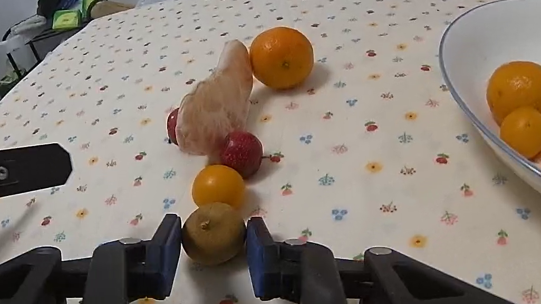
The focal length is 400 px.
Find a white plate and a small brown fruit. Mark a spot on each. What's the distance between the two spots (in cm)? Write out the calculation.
White plate: at (475, 49), depth: about 19.7 cm
Small brown fruit: at (215, 229), depth: about 13.3 cm
Offset in the image plane: about 17.8 cm
Depth offset = 19.7 - 13.3 = 6.4 cm
Distance = sqrt(offset in the image plane^2 + depth offset^2) = sqrt(17.8^2 + 6.4^2) = 18.9 cm
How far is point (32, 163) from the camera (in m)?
0.157
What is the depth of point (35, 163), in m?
0.158
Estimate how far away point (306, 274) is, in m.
0.082
